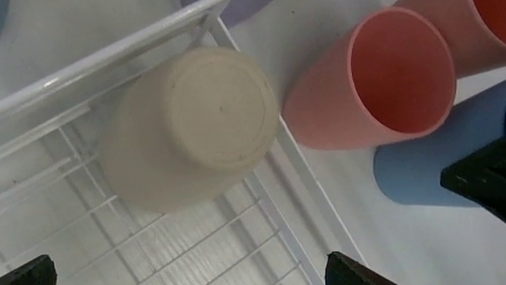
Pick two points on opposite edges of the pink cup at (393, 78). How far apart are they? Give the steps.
Actual span ≈ 10.9 cm
Edges: (310, 146), (444, 39)
Apparent span = sqrt((444 - 310)^2 + (146 - 39)^2) = 171 px
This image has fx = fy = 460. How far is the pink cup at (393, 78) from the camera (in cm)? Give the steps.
Distance from the camera = focal length * actual span / apparent span = 460 * 10.9 / 171 = 29.3 cm
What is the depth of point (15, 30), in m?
0.306
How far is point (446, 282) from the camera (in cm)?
39.1
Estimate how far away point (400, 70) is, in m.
0.305
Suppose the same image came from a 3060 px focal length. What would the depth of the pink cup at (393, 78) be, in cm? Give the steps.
Distance from the camera = focal length * actual span / apparent span = 3060 * 10.9 / 171 = 195.1 cm
